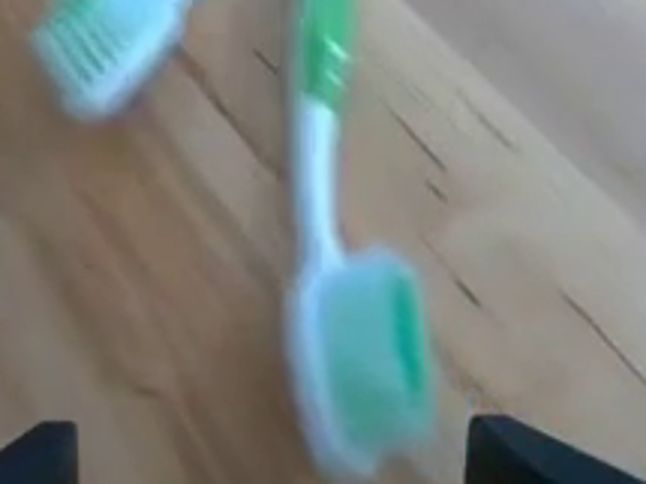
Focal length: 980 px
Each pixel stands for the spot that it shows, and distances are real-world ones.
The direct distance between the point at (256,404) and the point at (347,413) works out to 14 mm.
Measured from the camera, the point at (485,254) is 153 mm away.
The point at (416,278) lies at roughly 149 mm from the camera.
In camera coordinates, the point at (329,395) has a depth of 124 mm.
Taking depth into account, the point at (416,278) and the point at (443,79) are 42 mm apart.
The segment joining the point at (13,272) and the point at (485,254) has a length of 71 mm.
